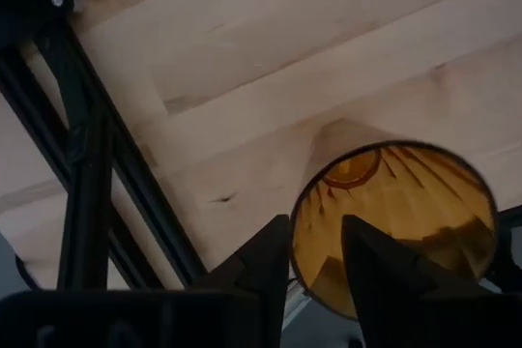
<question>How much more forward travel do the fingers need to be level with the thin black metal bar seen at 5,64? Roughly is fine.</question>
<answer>0.18m.</answer>
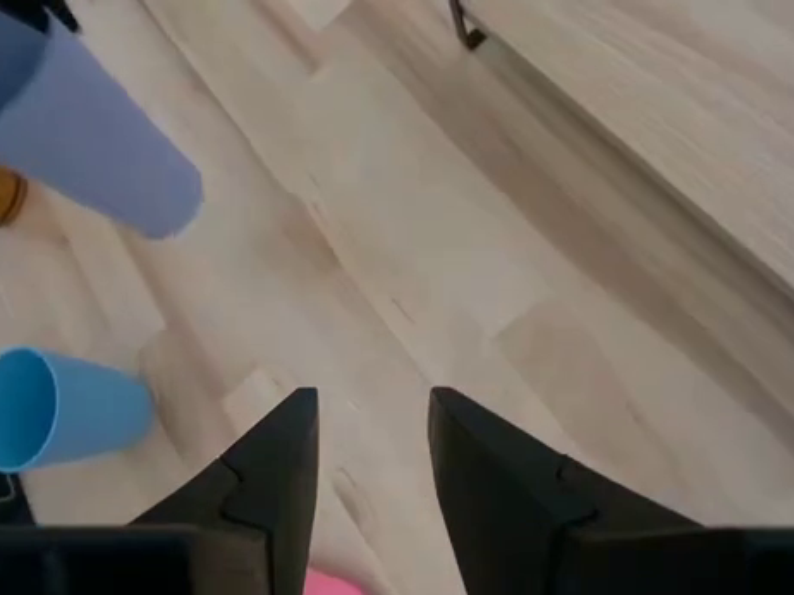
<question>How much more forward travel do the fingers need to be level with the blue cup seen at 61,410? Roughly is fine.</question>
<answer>0.20m.</answer>
